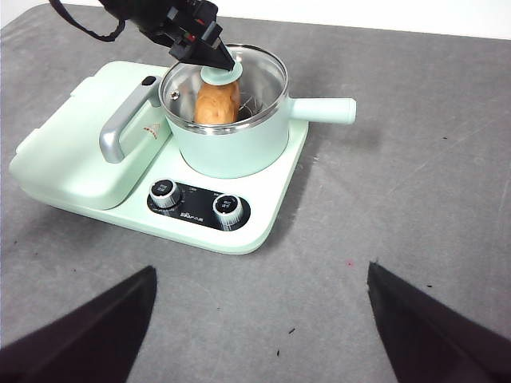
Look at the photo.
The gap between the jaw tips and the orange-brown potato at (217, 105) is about 33.3 centimetres.
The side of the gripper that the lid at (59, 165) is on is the left.
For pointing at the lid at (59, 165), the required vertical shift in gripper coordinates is down.
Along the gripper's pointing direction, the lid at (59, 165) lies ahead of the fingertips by 33.3 centimetres.
